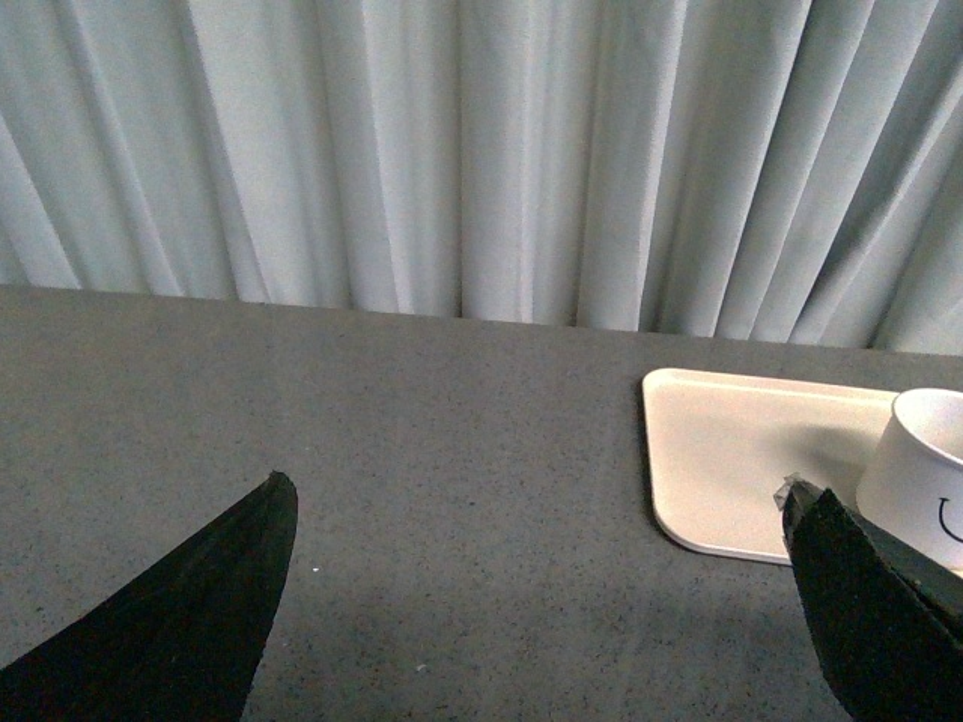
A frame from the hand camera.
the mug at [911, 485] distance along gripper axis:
0.188 meters.
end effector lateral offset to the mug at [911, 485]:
0.242 meters right.
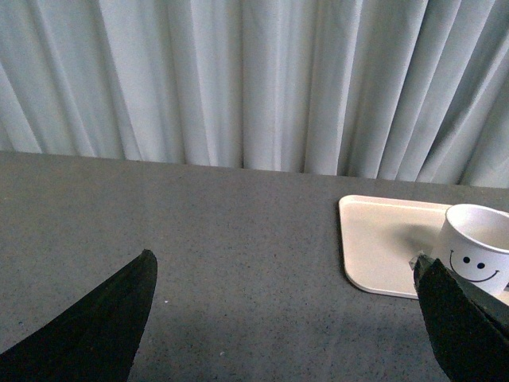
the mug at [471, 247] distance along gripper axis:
0.192 meters.
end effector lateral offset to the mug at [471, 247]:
0.229 meters right.
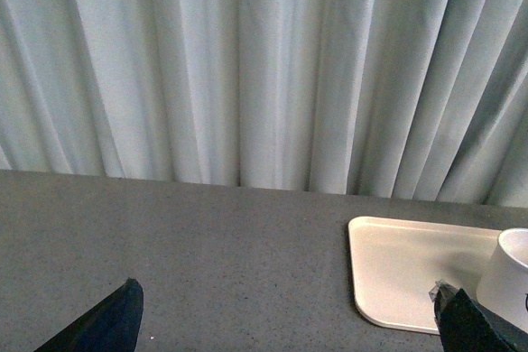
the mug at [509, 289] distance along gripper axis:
0.190 meters.
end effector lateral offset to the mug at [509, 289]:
0.243 meters right.
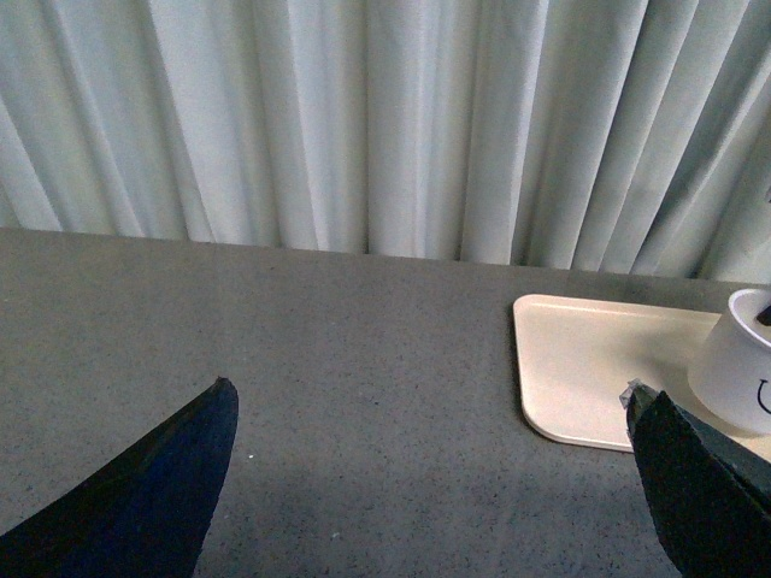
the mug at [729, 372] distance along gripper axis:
0.202 meters.
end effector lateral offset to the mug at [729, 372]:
0.249 meters right.
